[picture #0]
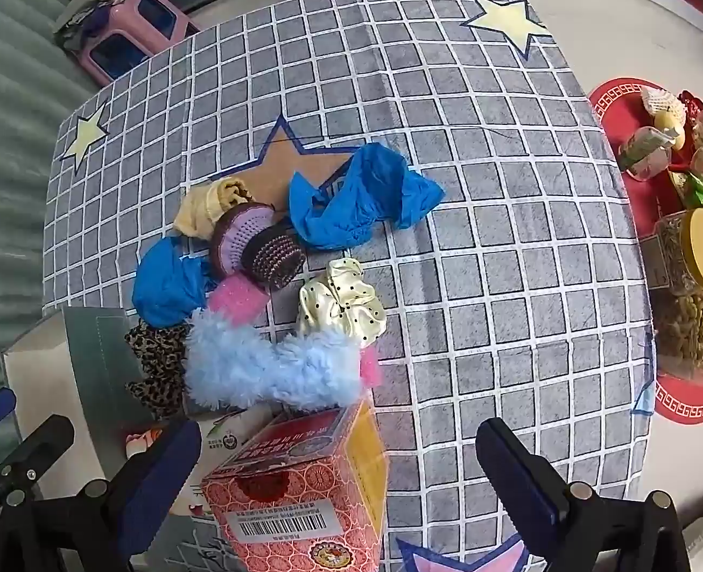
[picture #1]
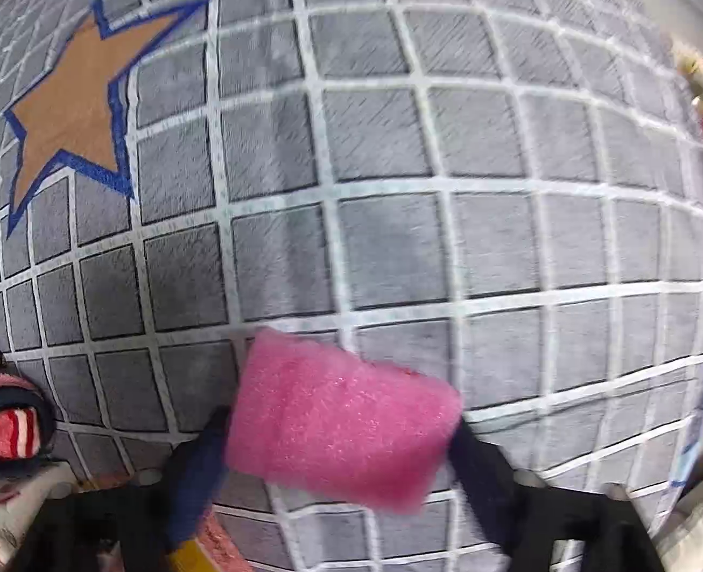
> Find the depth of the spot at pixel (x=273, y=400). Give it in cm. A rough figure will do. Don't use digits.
nine centimetres
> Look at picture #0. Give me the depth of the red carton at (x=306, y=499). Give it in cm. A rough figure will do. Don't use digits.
thirteen centimetres
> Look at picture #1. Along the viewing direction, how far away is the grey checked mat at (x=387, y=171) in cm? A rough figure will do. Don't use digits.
ten centimetres
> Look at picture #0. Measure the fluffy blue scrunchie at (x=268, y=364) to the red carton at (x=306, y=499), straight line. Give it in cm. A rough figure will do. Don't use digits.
ten centimetres
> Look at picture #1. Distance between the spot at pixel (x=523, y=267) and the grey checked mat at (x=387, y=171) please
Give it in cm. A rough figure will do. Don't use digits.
five centimetres
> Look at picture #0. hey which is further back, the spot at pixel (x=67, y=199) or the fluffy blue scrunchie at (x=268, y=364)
the spot at pixel (x=67, y=199)
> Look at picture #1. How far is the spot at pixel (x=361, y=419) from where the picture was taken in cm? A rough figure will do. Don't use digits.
nine centimetres
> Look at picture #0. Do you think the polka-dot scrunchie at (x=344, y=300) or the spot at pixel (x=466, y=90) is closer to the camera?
the polka-dot scrunchie at (x=344, y=300)
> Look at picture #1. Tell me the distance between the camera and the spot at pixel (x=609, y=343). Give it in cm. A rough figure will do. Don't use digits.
ten centimetres
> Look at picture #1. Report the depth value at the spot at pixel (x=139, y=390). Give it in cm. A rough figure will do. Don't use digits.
ten centimetres
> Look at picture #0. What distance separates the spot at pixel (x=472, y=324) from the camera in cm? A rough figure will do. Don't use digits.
twenty-seven centimetres
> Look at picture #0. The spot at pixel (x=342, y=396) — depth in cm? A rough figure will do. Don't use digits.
twenty-one centimetres
